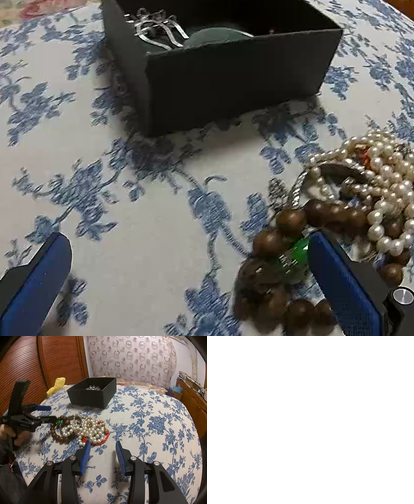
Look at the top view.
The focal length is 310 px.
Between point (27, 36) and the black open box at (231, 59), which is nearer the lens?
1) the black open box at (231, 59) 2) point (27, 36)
1
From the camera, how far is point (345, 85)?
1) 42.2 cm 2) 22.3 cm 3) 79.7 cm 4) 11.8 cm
2
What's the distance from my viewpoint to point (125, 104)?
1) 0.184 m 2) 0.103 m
1
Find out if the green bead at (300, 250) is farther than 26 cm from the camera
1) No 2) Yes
1
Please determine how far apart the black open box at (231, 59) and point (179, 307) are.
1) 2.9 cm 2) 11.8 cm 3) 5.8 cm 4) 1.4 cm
2
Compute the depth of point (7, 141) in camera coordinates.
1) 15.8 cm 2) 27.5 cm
1
